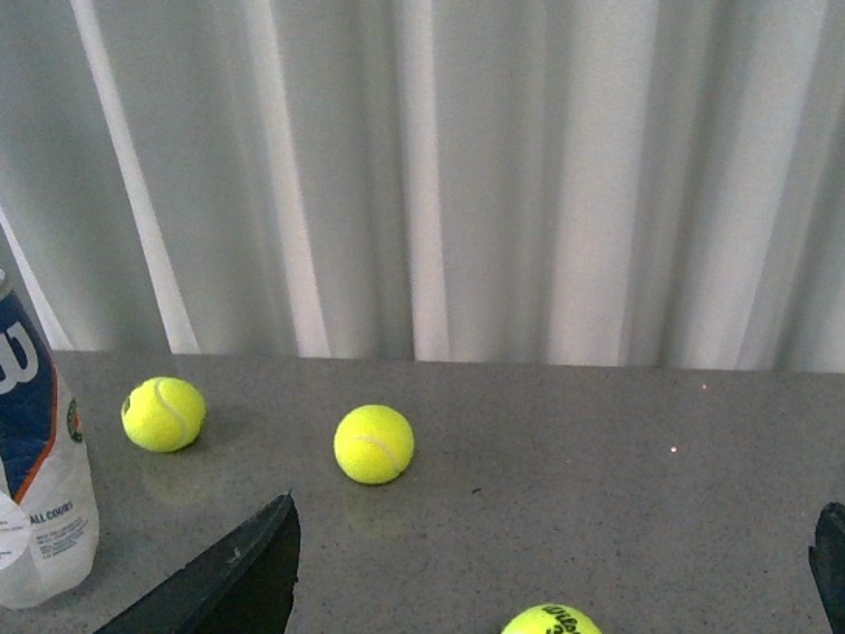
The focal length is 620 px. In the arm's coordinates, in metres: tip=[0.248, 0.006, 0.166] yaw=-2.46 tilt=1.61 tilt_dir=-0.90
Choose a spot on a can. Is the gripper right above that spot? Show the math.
Can: at (50, 518)
Where the gripper would land: below the picture
Error right in the picture ≈ -0.273 m
Error up in the picture ≈ 0.201 m
Picture right, in the arm's axes = (cos(yaw), sin(yaw)) = (cos(-2.46), sin(-2.46)) = (-0.777, -0.630)
Picture up, in the arm's axes = (-sin(yaw), cos(yaw)) = (0.630, -0.777)
Move = error right · picture right + error up · picture up = -0.273 · (-0.777, -0.630) + 0.201 · (0.630, -0.777) = (0.339, 0.016) m
Target = tip + move = (0.248, 0.006) + (0.339, 0.016) = (0.587, 0.022) m
Distance to move = √(0.339² + 0.016²) = 0.339 m
Lined up (within 0.02 m)? 0.339 ≥ 0.02, so no
